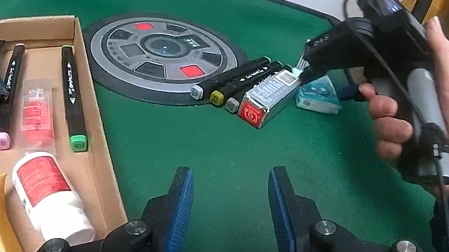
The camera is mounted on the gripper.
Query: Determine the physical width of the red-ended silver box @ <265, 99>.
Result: It's about 1.3 inches across.
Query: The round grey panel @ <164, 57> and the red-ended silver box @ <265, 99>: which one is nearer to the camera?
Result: The red-ended silver box, I think.
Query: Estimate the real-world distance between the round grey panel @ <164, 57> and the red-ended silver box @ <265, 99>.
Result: They're about 5.2 inches apart.
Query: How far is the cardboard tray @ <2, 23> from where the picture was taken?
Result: Somewhere near 8.4 inches.
